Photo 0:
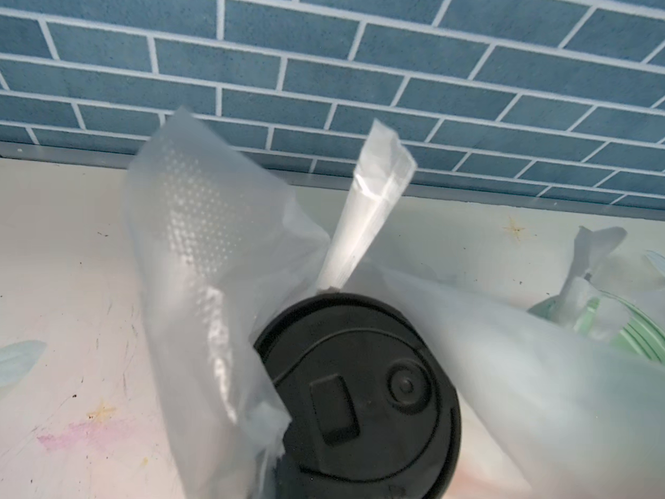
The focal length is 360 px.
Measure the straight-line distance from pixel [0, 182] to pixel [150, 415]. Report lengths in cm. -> Straight-line distance, pixel [0, 182] to pixel [150, 415]: 28.5 centimetres.
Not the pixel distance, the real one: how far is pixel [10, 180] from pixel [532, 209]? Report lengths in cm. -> The real-world distance between pixel [10, 180] and pixel [532, 209] is approximately 63.8 centimetres.
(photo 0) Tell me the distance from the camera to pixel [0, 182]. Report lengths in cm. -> Pixel [0, 182] has a depth from the camera of 33.0 centimetres.
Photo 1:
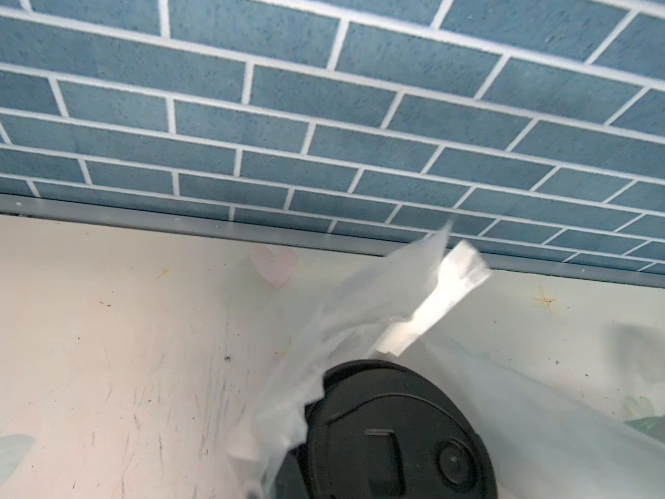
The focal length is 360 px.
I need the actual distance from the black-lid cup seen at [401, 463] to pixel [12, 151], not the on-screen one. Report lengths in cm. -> A straight line from the black-lid cup seen at [401, 463] to pixel [12, 151] would be 40.6 centimetres long.
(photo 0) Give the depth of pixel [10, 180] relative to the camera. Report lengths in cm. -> The depth of pixel [10, 180] is 33.4 centimetres.
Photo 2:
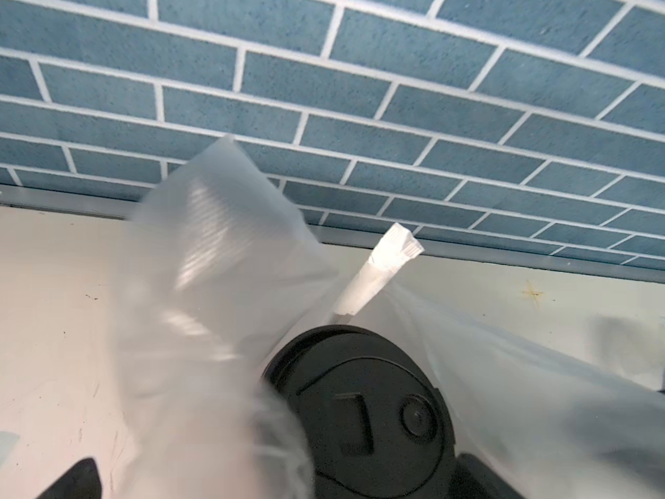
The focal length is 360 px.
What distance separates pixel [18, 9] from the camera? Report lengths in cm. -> From the look of it, pixel [18, 9] is 20.8 centimetres from the camera.
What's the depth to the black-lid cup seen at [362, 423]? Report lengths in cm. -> From the look of it, the black-lid cup seen at [362, 423] is 14.5 centimetres from the camera.
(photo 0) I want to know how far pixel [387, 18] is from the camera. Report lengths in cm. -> In camera coordinates, pixel [387, 18] has a depth of 31.6 centimetres.
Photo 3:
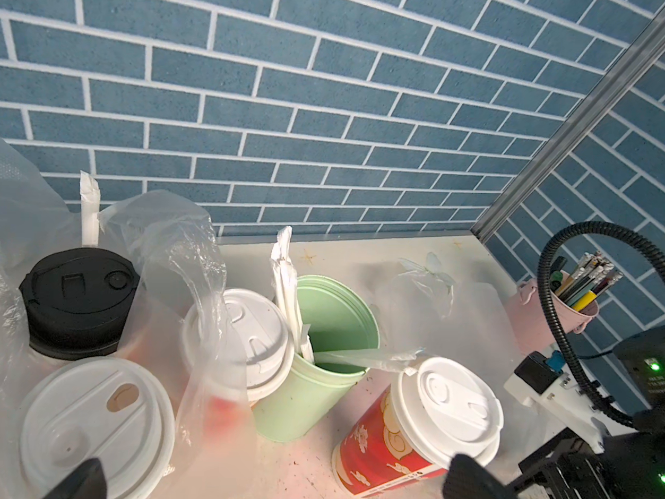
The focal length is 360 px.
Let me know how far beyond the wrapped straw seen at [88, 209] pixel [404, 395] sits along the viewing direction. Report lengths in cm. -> The depth of pixel [404, 395] exceeds that of the wrapped straw seen at [88, 209] by 4.9 centimetres.
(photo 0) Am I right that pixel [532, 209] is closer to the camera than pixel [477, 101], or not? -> No.
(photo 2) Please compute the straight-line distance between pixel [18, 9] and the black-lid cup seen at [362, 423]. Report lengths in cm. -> The estimated distance from the black-lid cup seen at [362, 423] to pixel [18, 9] is 31.2 centimetres.
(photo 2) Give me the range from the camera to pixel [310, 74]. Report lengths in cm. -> The scene depth at pixel [310, 74] is 27.8 centimetres.
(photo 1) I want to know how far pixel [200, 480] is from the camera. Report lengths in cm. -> The picture puts pixel [200, 480] at a depth of 26.3 centimetres.
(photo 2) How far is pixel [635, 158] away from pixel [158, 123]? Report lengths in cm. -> The distance separating pixel [635, 158] and pixel [158, 123] is roughly 45.3 centimetres.
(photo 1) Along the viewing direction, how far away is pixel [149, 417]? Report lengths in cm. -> Pixel [149, 417] has a depth from the camera of 27.3 centimetres.
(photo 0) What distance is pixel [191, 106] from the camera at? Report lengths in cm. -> Pixel [191, 106] lies at roughly 35.9 centimetres from the camera.
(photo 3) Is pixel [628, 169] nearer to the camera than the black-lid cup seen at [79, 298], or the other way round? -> Measured from the camera, the closer of the black-lid cup seen at [79, 298] and pixel [628, 169] is the black-lid cup seen at [79, 298].
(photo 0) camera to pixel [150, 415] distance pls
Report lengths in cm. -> The range from the camera to pixel [150, 415] is 28.1 centimetres.
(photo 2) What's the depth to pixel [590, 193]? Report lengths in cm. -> In camera coordinates, pixel [590, 193] has a depth of 44.0 centimetres.
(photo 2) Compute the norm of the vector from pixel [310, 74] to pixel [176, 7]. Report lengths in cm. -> Pixel [176, 7] lies at a distance from pixel [310, 74] of about 10.4 centimetres.
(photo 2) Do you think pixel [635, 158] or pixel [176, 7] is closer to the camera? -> Weighing pixel [635, 158] against pixel [176, 7] for camera distance, the nearer is pixel [176, 7].
